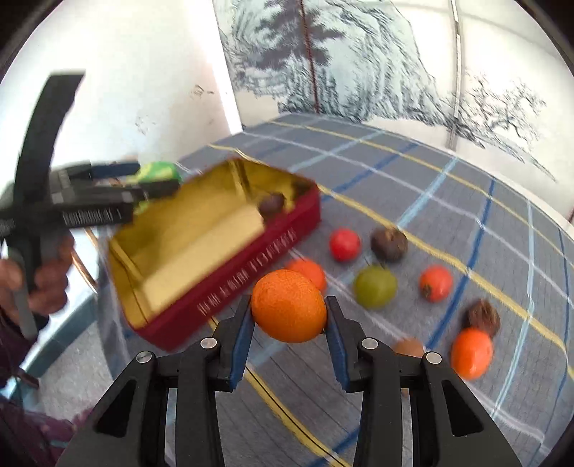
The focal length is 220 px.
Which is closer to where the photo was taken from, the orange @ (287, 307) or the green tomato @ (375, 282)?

The orange

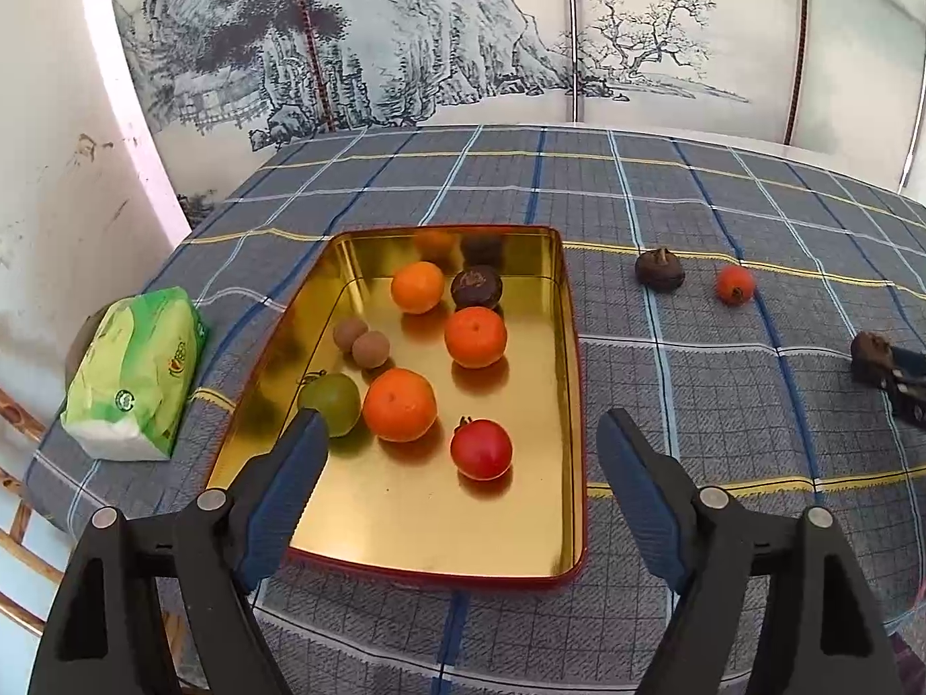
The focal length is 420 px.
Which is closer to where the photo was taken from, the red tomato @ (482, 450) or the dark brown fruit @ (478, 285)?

The red tomato

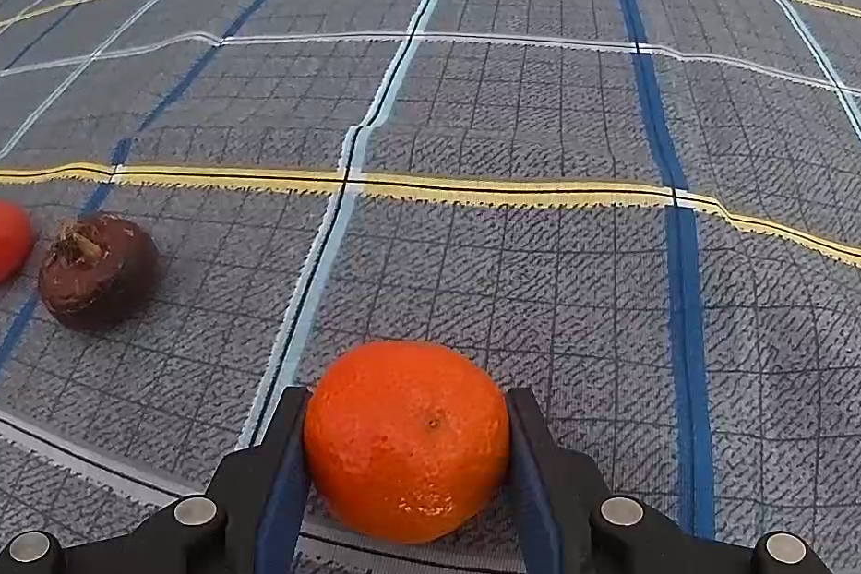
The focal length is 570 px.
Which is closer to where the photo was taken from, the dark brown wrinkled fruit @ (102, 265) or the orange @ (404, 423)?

The orange

